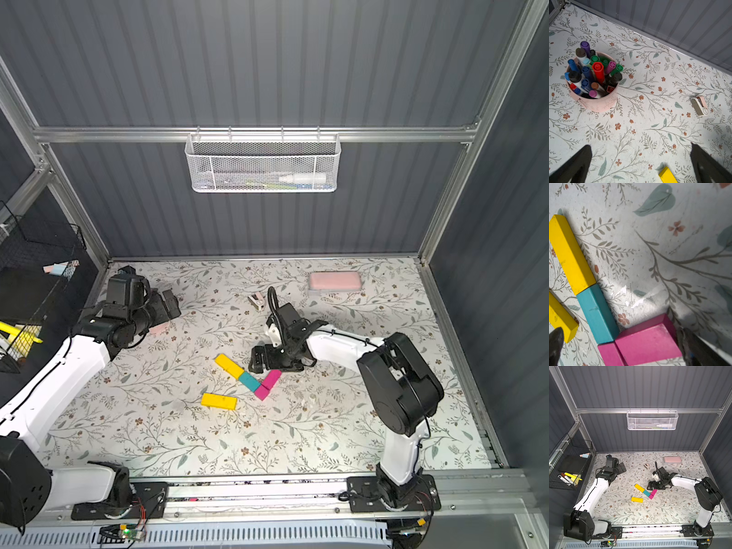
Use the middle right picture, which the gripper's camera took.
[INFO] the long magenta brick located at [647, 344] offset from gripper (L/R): 2.0 centimetres to the right
